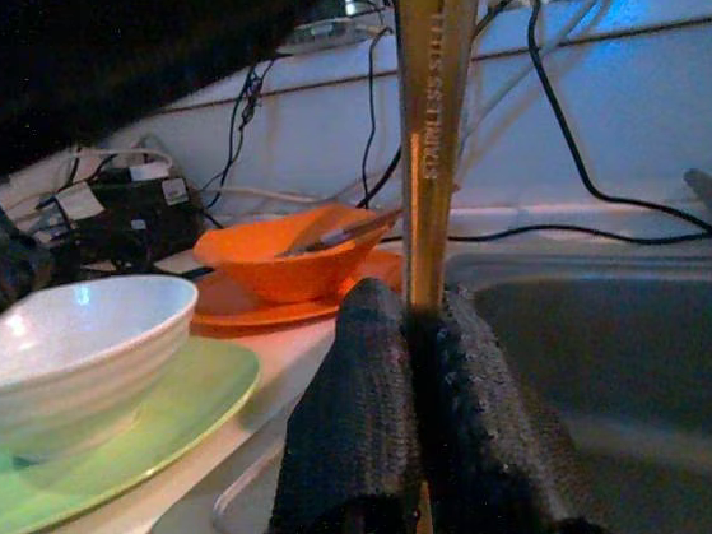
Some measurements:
Of the gold-coloured stainless steel utensil seen at (426, 117) and pixel (632, 263), the shallower in depth is the gold-coloured stainless steel utensil seen at (426, 117).
Of pixel (73, 231) and pixel (496, 213), the shallower in depth is pixel (496, 213).
Of pixel (68, 199) and pixel (437, 60), the shallower in depth is pixel (437, 60).
Of pixel (33, 436) and pixel (587, 255), the shallower in depth is pixel (33, 436).
The estimated distance from the gold-coloured stainless steel utensil seen at (426, 117) to pixel (33, 436) is 26.2 centimeters.
